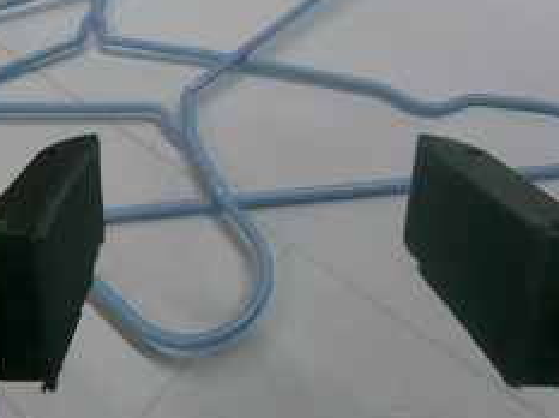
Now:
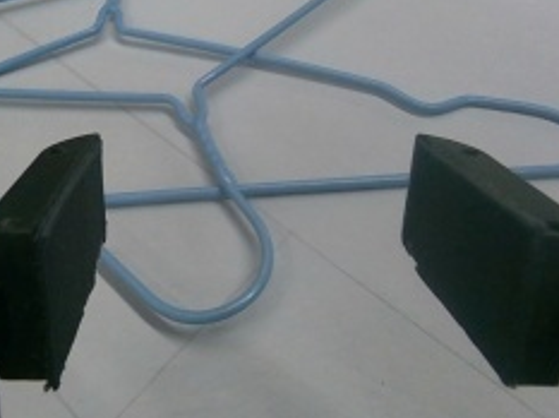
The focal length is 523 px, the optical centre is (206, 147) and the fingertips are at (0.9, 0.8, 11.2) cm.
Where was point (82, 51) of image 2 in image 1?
[64, 62]
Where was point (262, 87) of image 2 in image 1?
[254, 93]
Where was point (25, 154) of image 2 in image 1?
[6, 170]
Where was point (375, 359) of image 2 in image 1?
[388, 381]
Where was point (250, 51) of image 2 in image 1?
[240, 56]
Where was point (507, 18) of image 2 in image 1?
[507, 14]
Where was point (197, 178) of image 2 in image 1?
[188, 190]
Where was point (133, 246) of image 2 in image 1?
[120, 265]
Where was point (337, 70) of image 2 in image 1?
[332, 73]
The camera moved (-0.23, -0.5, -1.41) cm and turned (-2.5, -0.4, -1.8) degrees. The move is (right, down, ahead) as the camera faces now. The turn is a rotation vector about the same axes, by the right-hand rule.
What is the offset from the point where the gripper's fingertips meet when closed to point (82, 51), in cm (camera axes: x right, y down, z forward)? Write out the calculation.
Same point in image 1: (64, 62)
Lens distortion: small
Without the rotation = (64, 62) rotated by (2.5, 0.4, 1.8) degrees = (70, 34)
Disparity in y = 34 − 51 = -17 px
Pixels from centre = 34 − 147 = -113 px
Depth = (focal length × move down − pixels from centre × move ahead) ÷ disparity = (523 × (-0.5) − (-113) × (-1.41)) ÷ (-17) = (-261.5 − 159.33) ÷ (-17) = -420.83 ÷ (-17) = 24.8 cm
Right of the camera = (x − centre x) × depth ÷ focal length = (82 − 206) × 24.8 ÷ 523 = -5.9 cm
Down from the camera = (y − centre y) × depth ÷ focal length = (51 − 147) × 24.8 ÷ 523 = -4.6 cm
From the fingertips = (right, down, depth) − fingertips = (-5.9, -4.6, 24.8) − (0.9, 0.8, 11.2) = (-6.8, -5.4, 13.6) cm
Between the fingers? no
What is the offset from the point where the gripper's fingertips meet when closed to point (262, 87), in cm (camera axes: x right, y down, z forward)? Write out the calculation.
Same point in image 1: (254, 93)
Lens distortion: small
Without the rotation = (254, 93) rotated by (2.5, 0.4, 1.8) degrees = (260, 71)
Disparity in y = 71 − 87 = -16 px
Pixels from centre = 71 − 147 = -76 px
Depth = (focal length × move down − pixels from centre × move ahead) ÷ disparity = (523 × (-0.5) − (-76) × (-1.41)) ÷ (-16) = (-261.5 − 107.16) ÷ (-16) = -368.66 ÷ (-16) = 23.0 cm
Right of the camera = (x − centre x) × depth ÷ focal length = (262 − 206) × 23.0 ÷ 523 = 2.5 cm
Down from the camera = (y − centre y) × depth ÷ focal length = (87 − 147) × 23.0 ÷ 523 = -2.6 cm
From the fingertips = (right, down, depth) − fingertips = (2.5, -2.6, 23.0) − (0.9, 0.8, 11.2) = (1.6, -3.4, 11.8) cm
Between the fingers? no
